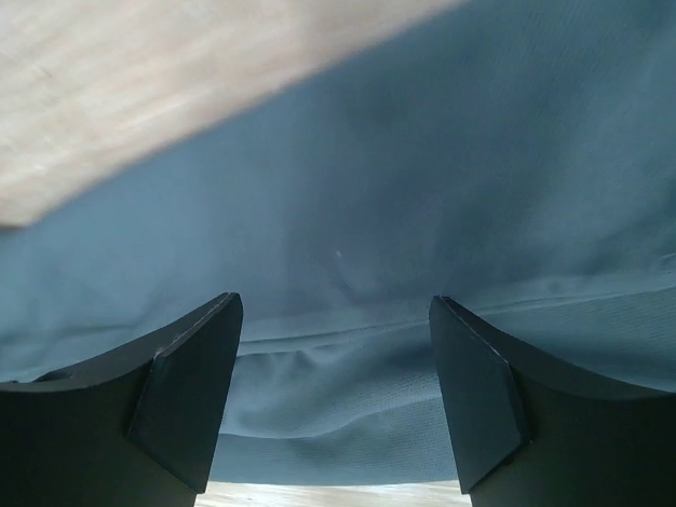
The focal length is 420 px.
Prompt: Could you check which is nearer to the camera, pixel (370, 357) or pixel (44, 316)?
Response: pixel (370, 357)

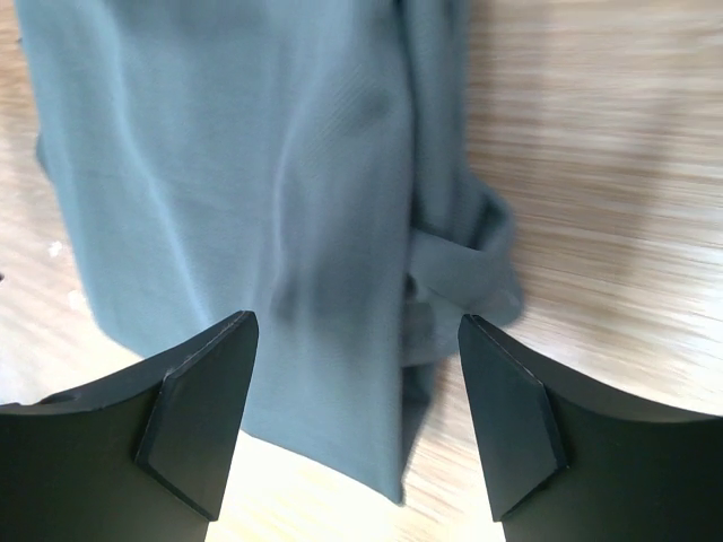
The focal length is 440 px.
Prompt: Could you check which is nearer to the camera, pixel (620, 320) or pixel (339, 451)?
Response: pixel (620, 320)

